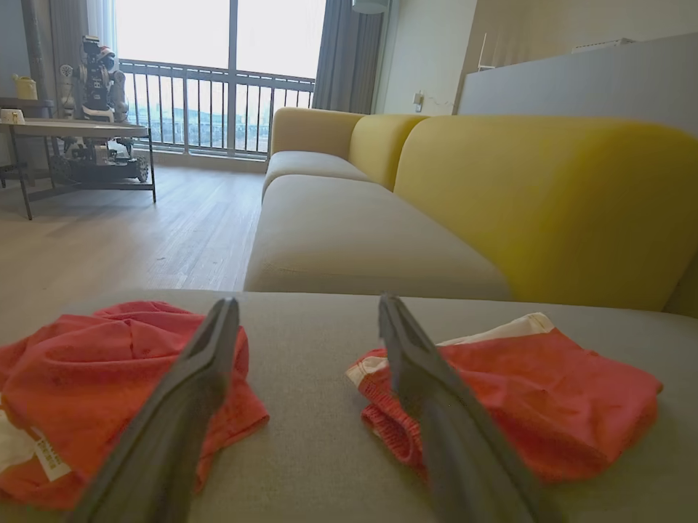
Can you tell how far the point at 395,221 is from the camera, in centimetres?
Roughly 104.1 centimetres from the viewpoint.
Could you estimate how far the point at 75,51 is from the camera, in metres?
About 2.973 metres from the camera.
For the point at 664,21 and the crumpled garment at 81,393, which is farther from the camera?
The point at 664,21 is the farther one.
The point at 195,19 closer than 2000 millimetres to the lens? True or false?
false
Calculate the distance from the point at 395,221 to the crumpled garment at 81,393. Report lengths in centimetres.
~90.9 centimetres
